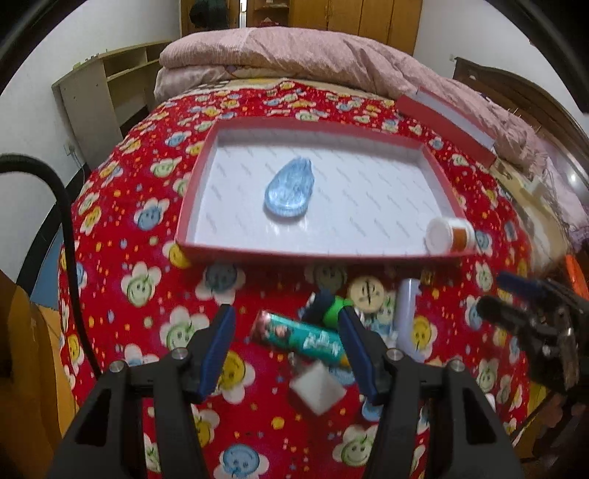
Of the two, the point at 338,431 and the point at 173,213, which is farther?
the point at 173,213

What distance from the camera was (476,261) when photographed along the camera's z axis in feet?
0.666

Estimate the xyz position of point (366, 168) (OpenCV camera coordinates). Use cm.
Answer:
(9.8, -10.1, 24.7)

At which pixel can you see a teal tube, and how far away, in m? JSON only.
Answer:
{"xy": [302, 336], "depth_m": 0.149}

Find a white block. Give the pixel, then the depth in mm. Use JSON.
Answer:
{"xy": [318, 390], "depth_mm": 120}

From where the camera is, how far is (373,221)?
210mm

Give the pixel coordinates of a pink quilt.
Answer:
(294, 52)

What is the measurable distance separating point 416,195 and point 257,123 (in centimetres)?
21.1

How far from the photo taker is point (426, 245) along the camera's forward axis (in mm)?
202

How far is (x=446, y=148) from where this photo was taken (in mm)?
312

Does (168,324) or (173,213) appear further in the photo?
(173,213)

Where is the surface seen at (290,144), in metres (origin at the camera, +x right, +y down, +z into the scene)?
(0.007, -0.133, 0.255)

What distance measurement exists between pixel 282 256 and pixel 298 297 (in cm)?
3.8

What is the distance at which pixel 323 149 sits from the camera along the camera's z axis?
0.843 feet

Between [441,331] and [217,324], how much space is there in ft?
0.632

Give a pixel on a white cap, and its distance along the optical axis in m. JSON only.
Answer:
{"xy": [437, 235], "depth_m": 0.183}

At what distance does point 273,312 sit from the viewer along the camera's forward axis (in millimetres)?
165

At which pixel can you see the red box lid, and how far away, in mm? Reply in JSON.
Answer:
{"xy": [445, 121], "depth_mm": 348}

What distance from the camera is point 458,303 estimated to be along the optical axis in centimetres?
17.7

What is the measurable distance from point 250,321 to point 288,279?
0.044m

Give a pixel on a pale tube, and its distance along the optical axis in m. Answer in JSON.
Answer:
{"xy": [407, 312], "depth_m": 0.153}

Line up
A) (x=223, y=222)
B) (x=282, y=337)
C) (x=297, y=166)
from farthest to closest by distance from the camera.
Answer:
(x=297, y=166) > (x=223, y=222) > (x=282, y=337)

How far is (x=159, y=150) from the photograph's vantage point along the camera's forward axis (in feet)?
0.827
